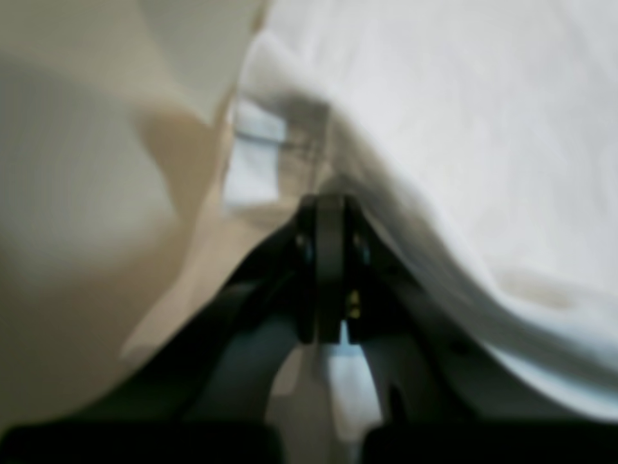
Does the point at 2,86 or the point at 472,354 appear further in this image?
the point at 2,86

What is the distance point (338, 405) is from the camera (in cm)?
11.5

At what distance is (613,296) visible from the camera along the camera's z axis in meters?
0.11

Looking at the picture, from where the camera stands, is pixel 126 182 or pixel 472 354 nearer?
pixel 472 354

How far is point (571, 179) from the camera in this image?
121 millimetres

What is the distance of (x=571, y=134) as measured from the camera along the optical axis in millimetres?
126

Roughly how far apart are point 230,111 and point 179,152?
30 millimetres

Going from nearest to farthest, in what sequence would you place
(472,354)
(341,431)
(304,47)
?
(472,354) → (341,431) → (304,47)

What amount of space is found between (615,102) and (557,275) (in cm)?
7.2

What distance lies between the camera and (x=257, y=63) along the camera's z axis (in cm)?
13.3

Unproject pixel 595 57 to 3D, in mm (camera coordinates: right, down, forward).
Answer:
(114, -69, 132)

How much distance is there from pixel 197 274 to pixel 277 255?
61 mm

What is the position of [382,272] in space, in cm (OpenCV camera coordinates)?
(1.8, 1.0, 8.3)

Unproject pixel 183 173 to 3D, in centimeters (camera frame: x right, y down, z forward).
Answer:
(-5.7, -2.7, 16.1)

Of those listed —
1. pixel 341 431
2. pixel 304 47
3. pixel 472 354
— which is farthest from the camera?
pixel 304 47

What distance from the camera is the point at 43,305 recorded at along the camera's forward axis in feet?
0.52

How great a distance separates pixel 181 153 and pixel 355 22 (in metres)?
0.10

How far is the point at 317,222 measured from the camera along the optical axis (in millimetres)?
104

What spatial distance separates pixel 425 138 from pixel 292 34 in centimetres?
8.2

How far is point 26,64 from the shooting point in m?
0.20

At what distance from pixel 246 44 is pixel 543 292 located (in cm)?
16.8

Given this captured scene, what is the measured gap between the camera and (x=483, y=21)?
14.8 cm
